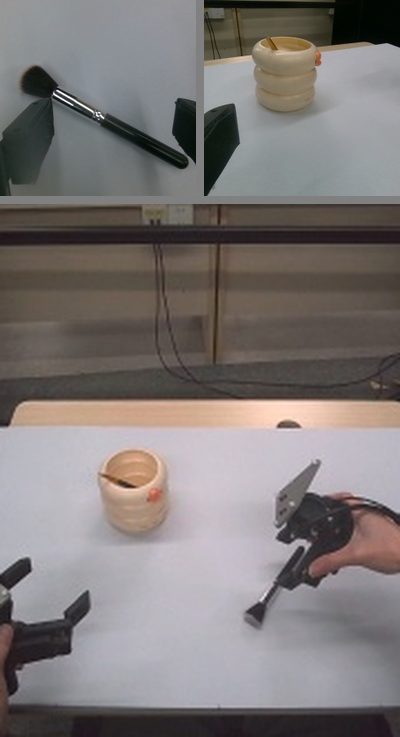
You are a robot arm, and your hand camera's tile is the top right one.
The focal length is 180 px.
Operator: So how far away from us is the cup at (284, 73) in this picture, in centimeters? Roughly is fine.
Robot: Approximately 24 cm.
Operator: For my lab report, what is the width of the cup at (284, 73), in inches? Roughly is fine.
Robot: Around 4 in, I'd say.
